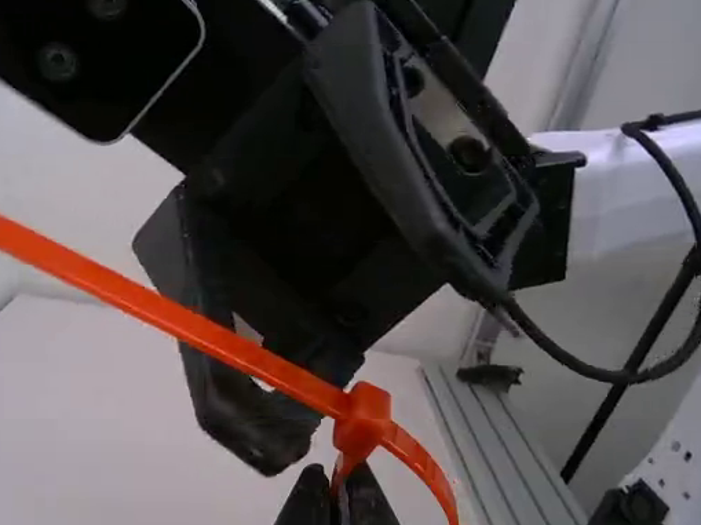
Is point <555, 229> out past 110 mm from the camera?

yes

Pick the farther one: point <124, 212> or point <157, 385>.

point <124, 212>

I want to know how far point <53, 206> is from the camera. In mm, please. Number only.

812

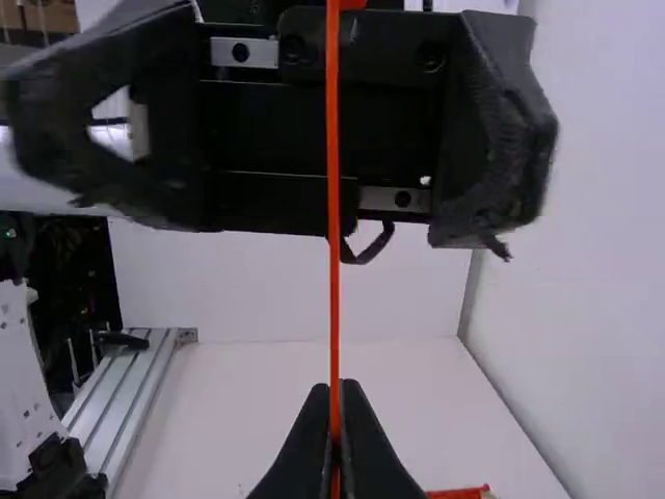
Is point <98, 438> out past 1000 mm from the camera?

no

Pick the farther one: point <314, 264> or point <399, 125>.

point <314, 264>

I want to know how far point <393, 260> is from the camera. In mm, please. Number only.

896

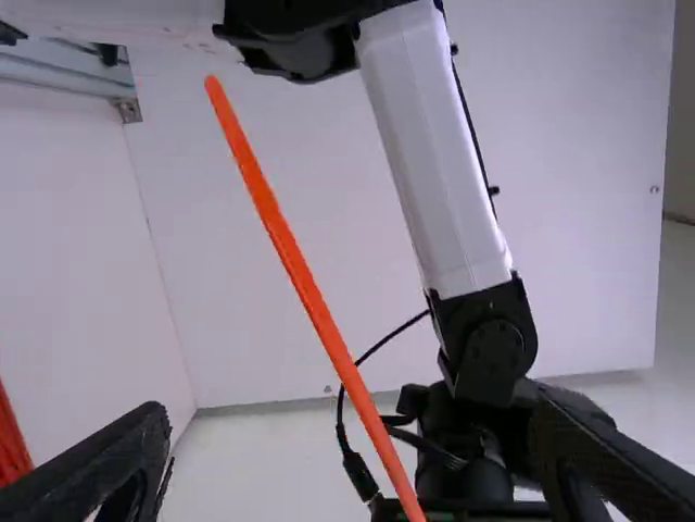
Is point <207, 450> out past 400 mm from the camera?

yes

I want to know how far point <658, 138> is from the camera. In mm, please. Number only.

758

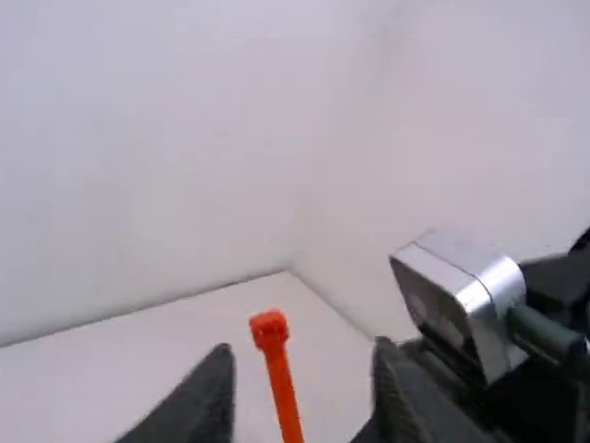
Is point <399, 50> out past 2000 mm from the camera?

no

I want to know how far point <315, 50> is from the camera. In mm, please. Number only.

728

